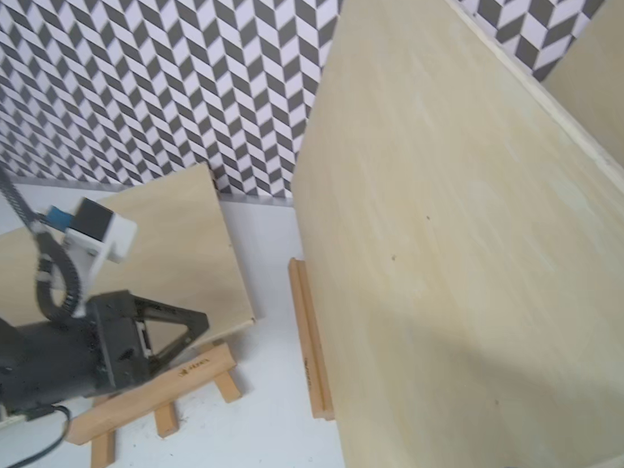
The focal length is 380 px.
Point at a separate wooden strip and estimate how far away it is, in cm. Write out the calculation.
Position in the image: (195, 374)
Edges: (65, 438), (231, 355)
Apparent size = √((231 - 65)² + (438 - 355)²) = 186 px
True size ≈ 20.2 cm
Distance from the camera = focal length · true size / apparent size = 380 · 20.2 / 186 = 41.3 cm
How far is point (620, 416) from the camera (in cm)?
11.9
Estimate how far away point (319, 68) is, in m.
0.475
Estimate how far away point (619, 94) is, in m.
0.338
